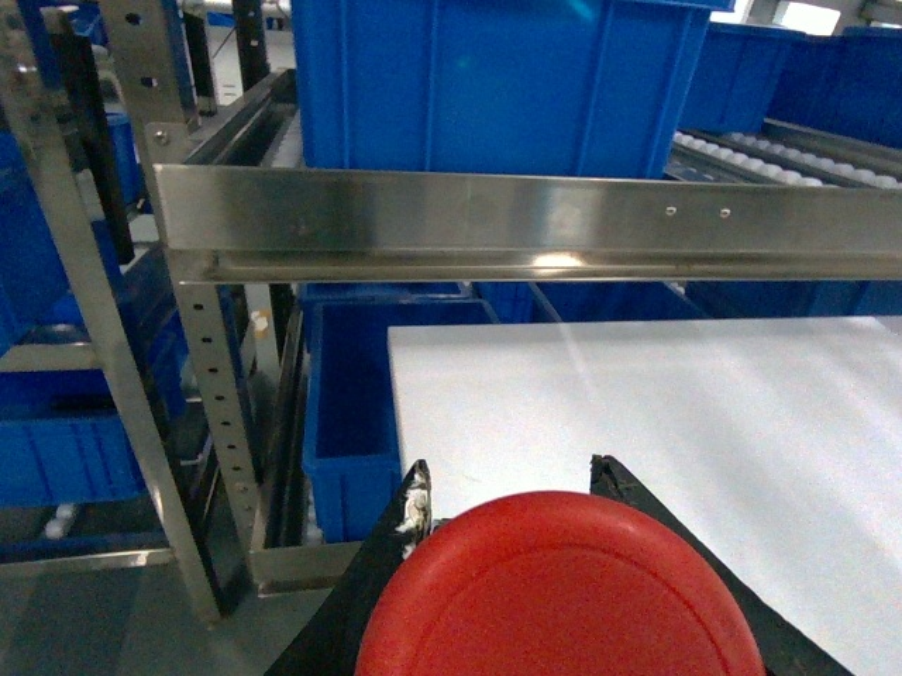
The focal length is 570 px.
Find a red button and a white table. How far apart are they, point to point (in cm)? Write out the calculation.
Red button: pixel (564, 593), depth: about 6.1 cm
White table: pixel (675, 409), depth: about 54.0 cm
Offset across the image: about 19.3 cm
Depth offset = 54.0 - 6.1 = 47.9 cm
Straight-line distance = sqrt(offset across the image^2 + depth offset^2) = sqrt(19.3^2 + 47.9^2) = 51.6 cm
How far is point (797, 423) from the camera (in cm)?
54.6
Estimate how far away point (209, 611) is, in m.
0.980
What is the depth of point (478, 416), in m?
0.503
